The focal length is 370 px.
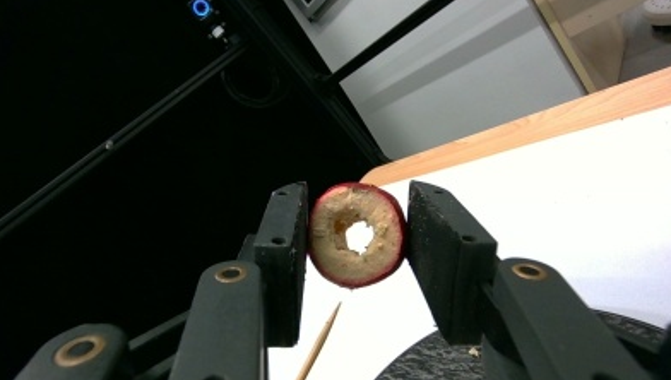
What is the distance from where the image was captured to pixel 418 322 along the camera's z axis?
0.277 metres

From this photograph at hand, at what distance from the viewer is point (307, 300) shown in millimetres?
420

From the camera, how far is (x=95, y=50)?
112.0 cm

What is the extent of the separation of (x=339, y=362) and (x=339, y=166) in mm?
1348

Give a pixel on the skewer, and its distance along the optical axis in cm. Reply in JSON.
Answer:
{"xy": [312, 358], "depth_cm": 33.0}

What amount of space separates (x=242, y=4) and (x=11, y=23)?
678 millimetres

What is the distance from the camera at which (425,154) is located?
0.550 meters

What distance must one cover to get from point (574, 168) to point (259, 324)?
1.007 ft

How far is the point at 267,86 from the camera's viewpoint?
1514 millimetres

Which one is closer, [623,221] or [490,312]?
[490,312]

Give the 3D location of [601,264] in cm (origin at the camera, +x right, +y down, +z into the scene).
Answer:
(15.2, 4.2, 21.4)

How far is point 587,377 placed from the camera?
1.79 inches

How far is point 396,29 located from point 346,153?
56.0 centimetres

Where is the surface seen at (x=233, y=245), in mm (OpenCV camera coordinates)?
(-368, 201, 1334)

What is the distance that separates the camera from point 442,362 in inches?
8.38

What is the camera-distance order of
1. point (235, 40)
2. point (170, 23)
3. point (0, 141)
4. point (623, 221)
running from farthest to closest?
point (235, 40) > point (170, 23) > point (0, 141) > point (623, 221)

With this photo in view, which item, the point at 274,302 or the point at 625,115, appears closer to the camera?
the point at 274,302

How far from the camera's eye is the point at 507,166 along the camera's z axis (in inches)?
13.89
